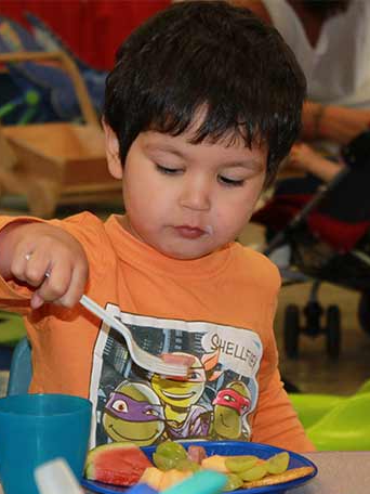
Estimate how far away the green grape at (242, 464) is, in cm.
126.7
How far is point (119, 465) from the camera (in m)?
1.27
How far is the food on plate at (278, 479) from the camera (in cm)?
125.6
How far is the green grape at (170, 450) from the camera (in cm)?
128.3
